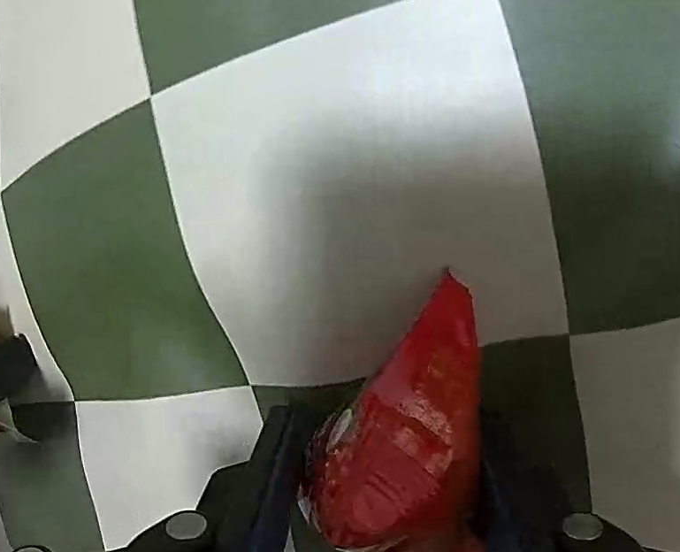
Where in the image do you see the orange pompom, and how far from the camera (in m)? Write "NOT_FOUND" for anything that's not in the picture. NOT_FOUND
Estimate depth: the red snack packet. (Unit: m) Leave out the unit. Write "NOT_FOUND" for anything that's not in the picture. 0.094
